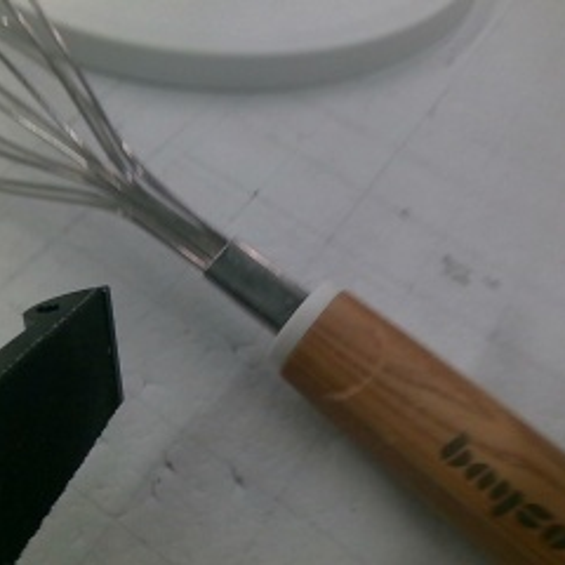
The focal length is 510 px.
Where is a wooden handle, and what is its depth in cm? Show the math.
Location: (523, 500)
Edges: (447, 515), (519, 423)
Apparent size = sqrt((519 - 447)^2 + (515 - 423)^2) = 117 px
Actual size: about 2.1 cm
Depth = focal length * actual size / apparent size = 510 * 2.1 / 117 = 9.2 cm
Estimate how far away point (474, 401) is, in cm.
9.2
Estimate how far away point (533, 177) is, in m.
0.152
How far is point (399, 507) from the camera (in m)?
0.100
